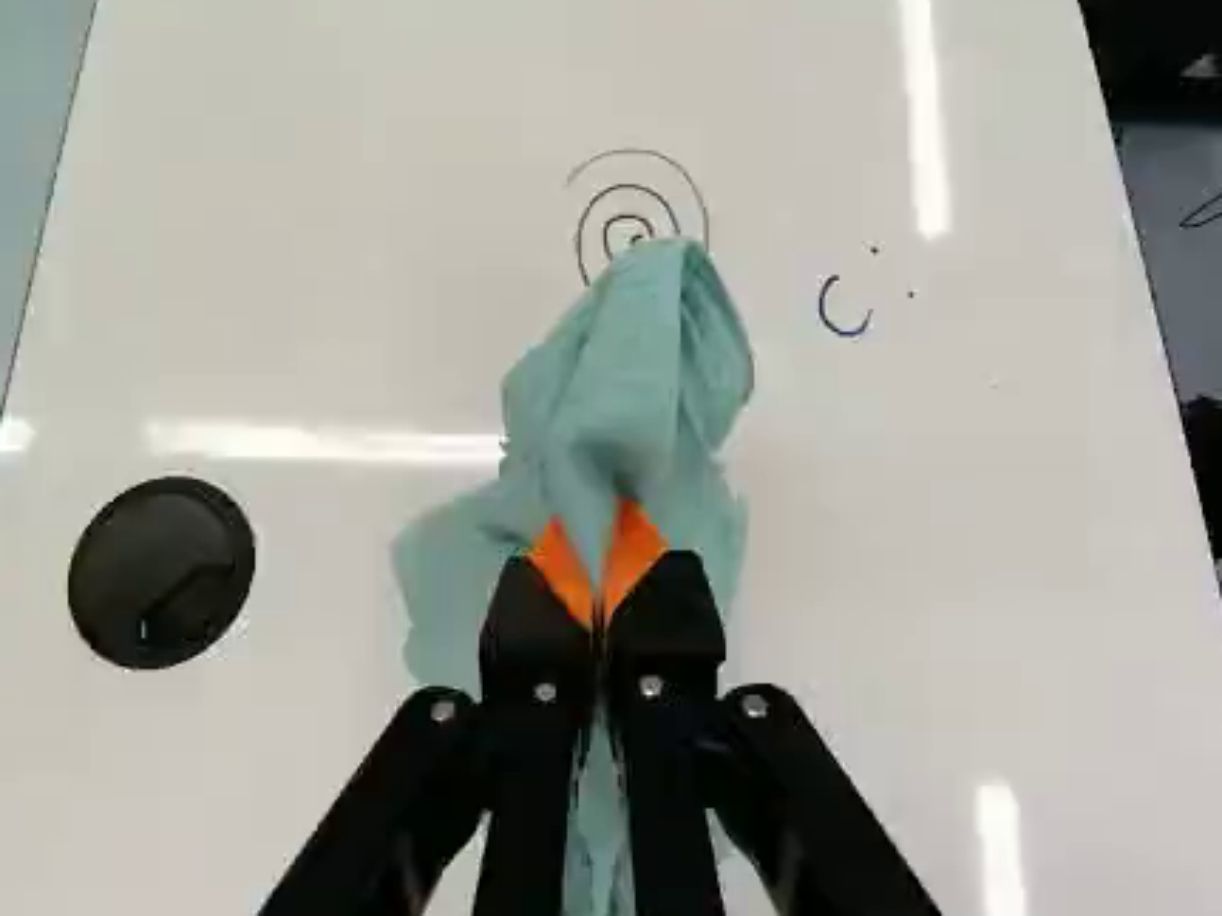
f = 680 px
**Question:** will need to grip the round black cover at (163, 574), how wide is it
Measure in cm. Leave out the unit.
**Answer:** 8.7

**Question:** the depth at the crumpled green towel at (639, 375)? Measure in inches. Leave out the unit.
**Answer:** 7.7

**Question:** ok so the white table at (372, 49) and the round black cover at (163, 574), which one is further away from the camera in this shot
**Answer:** white table

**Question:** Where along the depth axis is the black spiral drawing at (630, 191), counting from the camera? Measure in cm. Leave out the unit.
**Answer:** 37.2

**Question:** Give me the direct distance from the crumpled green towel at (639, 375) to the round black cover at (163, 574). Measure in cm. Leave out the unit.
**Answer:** 25.6

